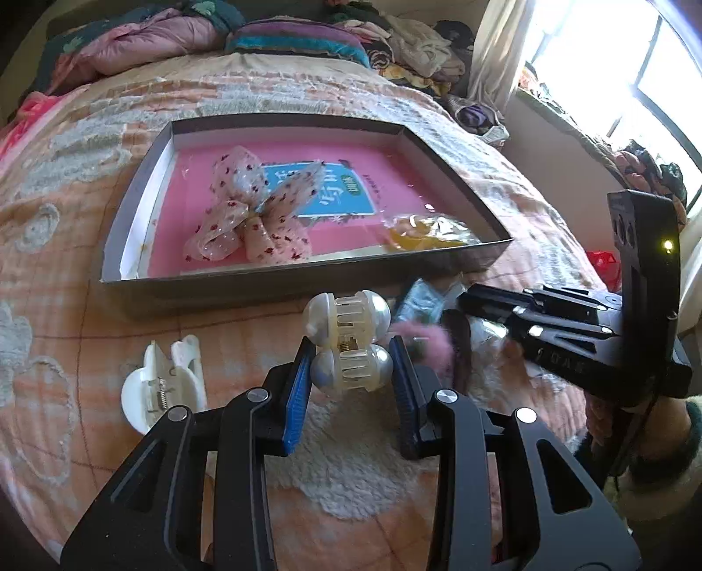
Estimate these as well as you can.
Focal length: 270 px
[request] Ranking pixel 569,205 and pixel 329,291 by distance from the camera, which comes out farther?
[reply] Probably pixel 569,205.
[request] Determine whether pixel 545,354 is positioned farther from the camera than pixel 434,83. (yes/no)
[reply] No
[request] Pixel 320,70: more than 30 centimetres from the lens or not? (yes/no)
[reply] Yes
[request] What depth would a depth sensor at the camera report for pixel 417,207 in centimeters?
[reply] 25.9 centimetres from the camera.
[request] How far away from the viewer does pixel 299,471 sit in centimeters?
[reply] Close to 11.0 centimetres.
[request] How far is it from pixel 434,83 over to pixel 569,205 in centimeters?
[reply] approx 115.4 centimetres
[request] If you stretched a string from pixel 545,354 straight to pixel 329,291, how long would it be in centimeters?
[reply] approx 13.0 centimetres
